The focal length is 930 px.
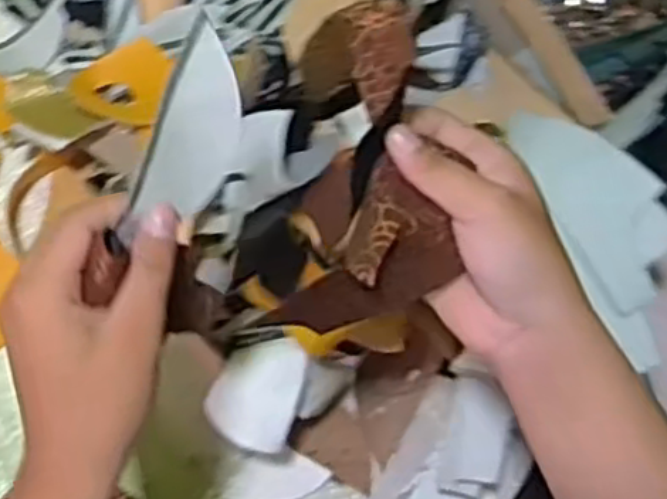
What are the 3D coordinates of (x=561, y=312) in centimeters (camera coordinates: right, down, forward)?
(9.4, 2.5, 42.0)

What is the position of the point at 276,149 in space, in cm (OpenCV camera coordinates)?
(-3.5, -6.1, 55.4)

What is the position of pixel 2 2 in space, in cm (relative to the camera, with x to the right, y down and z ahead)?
(-28.6, -21.4, 75.2)

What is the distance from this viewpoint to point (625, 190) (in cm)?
59.7

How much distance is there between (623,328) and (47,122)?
0.420 meters

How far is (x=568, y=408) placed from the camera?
0.433 m

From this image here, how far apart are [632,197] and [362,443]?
24.2cm

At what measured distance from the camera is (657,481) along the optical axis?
0.430 metres

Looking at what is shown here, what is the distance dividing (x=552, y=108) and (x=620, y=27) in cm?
29.7

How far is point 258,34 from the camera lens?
68.7cm

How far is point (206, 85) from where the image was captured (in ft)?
1.256

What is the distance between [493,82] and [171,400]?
0.340m

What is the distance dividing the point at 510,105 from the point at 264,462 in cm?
31.7

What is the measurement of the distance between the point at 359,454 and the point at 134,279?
33.3cm

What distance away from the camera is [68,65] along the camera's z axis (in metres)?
0.737

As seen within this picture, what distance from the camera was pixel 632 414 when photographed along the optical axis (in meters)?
0.431

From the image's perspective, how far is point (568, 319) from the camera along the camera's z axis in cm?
42.2

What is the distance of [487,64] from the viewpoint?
75.0cm
